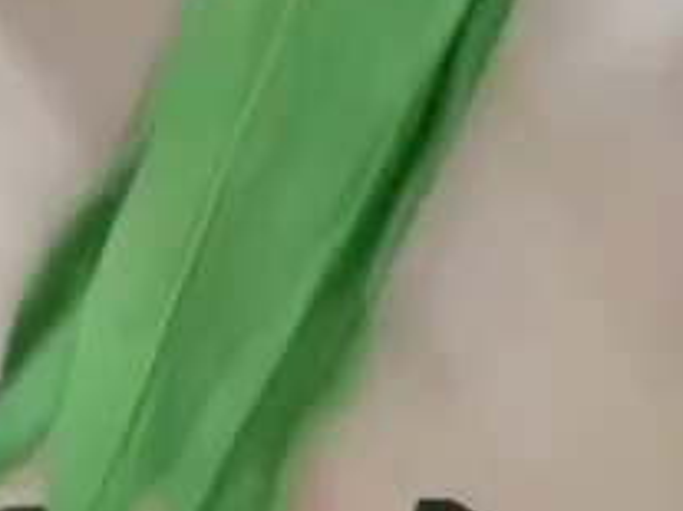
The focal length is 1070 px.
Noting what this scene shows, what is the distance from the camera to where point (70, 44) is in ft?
0.830

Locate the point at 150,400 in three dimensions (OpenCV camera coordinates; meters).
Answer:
(-0.041, 0.030, 0.222)

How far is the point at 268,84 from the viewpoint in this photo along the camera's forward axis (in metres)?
0.201

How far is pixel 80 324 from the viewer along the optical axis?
223 millimetres

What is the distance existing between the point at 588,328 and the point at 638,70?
5.9 cm

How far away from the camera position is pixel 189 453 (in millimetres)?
231

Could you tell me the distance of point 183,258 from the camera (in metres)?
0.211

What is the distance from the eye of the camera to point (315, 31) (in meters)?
0.199

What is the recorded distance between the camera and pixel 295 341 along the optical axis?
22.7 cm

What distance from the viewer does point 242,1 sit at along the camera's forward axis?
199 mm

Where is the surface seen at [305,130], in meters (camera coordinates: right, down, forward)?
(-0.008, -0.023, 0.205)

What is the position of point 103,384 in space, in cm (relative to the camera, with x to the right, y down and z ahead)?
(-5.1, 2.7, 22.2)

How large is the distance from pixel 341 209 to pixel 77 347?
0.210 feet

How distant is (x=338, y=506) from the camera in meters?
0.285
